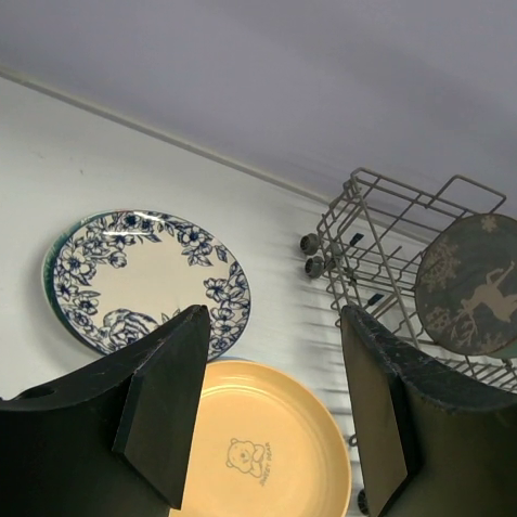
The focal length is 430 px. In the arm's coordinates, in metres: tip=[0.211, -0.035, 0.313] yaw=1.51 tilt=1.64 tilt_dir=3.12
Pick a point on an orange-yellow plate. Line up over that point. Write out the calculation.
Orange-yellow plate: at (269, 452)
Going straight down, the gripper lands at: (111, 509)
Gap right in the picture ≈ 0.127 m
Gap up in the picture ≈ 0.059 m
Picture right, in the arm's axes = (cos(yaw), sin(yaw)) = (cos(1.51), sin(1.51)) = (0.061, 0.998)
Picture up, in the arm's axes = (-sin(yaw), cos(yaw)) = (-0.998, 0.061)
Move = gap right × picture right + gap up × picture up = 0.127 × (0.061, 0.998) + 0.059 × (-0.998, 0.061) = (-0.051, 0.130) m
Goal = tip + move = (0.211, -0.035) + (-0.051, 0.130) = (0.160, 0.095) m
Distance to move = √((-0.051)² + 0.130²) = 0.140 m
Lined up to begin with (within 0.02 m)? 0.140 ≥ 0.02, so no
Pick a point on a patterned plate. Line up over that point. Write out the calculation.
Patterned plate: at (125, 270)
Going straight down, the gripper lands at: (111, 509)
Gap right in the picture ≈ -0.052 m (measured in the arm's xy plane; from this camera angle, the point appears right of the landing spot)
Gap up in the picture ≈ 0.227 m
Picture right, in the arm's axes = (cos(yaw), sin(yaw)) = (cos(1.51), sin(1.51)) = (0.061, 0.998)
Picture up, in the arm's axes = (-sin(yaw), cos(yaw)) = (-0.998, 0.061)
Move = gap right × picture right + gap up × picture up = -0.052 × (0.061, 0.998) + 0.227 × (-0.998, 0.061) = (-0.230, -0.038) m
Goal = tip + move = (0.211, -0.035) + (-0.230, -0.038) = (-0.019, -0.073) m
Distance to move = √((-0.230)² + (-0.038)²) = 0.233 m
Lined up to begin with (within 0.02 m)? 0.233 ≥ 0.02, so no
